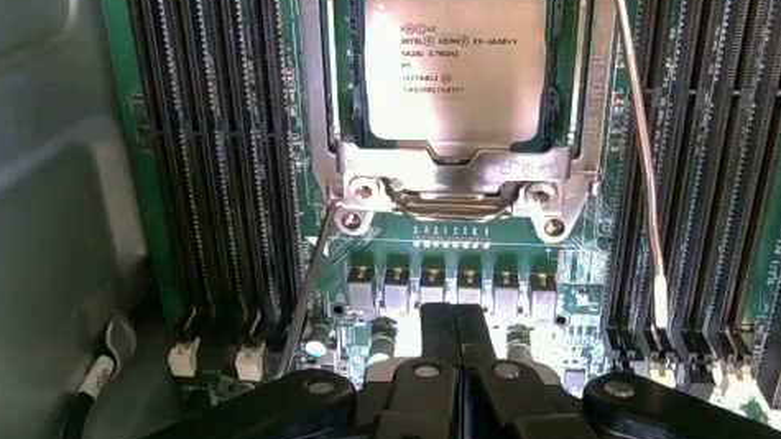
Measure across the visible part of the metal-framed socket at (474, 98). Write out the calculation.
Actual span ≈ 8.4 cm
Endpoints: (304, 104), (641, 93)
Span in pixels = √((641 − 304)² + (104 − 93)²) = 337 px
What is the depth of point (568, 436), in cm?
8.5
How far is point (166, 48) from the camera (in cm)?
17.0
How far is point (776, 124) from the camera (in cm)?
15.9
